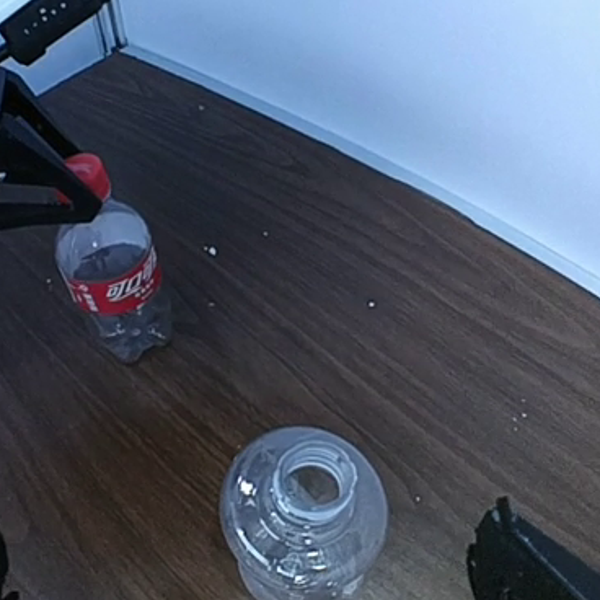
**quick one: does the red cap at pixel (x=87, y=167) have to move left or right to line up with the gripper?**
right

**If the red cap at pixel (x=87, y=167) stays put, does the bottle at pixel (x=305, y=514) need a nudge closer to the camera or farther from the camera to meet it?**
farther

**Someone wants to drag the bottle to the red cap at pixel (x=87, y=167). Do they drag it right or left in the picture?**
left

**Looking from the red cap at pixel (x=87, y=167) in the image, is the bottle up or down?**
down

